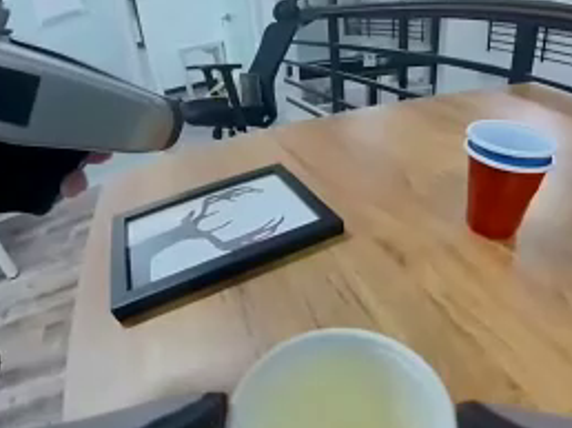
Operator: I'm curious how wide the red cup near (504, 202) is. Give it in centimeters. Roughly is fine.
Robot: approx. 6 centimeters
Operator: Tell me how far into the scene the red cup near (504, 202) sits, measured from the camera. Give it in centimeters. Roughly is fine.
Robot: approx. 26 centimeters
